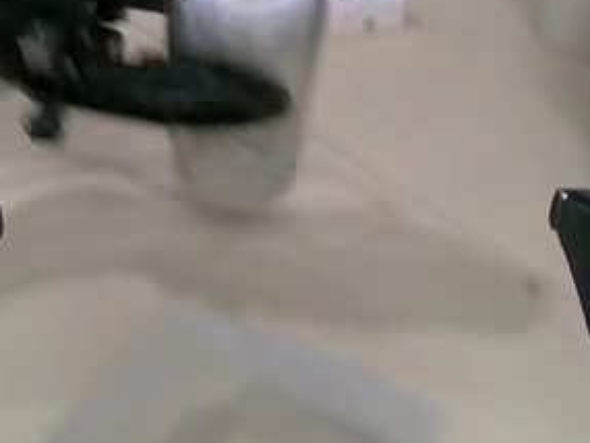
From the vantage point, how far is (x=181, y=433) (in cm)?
31.2

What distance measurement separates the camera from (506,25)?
616 millimetres

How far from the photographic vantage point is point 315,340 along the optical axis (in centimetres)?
35.2

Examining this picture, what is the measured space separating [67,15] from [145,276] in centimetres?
14.0

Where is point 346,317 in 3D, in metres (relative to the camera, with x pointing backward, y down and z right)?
(-0.364, 0.041, 0.022)

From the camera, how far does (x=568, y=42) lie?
576 millimetres

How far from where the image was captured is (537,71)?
55.8 centimetres

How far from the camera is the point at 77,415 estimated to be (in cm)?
31.4

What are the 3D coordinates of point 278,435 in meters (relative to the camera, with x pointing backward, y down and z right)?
(-0.314, 0.080, -0.007)

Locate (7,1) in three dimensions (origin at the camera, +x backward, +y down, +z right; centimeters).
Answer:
(-27.1, -7.7, -10.0)

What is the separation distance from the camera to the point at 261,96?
286 mm

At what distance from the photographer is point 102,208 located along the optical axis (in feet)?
1.36

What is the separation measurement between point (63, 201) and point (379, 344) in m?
0.18

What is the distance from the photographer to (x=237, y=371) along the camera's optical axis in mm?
336
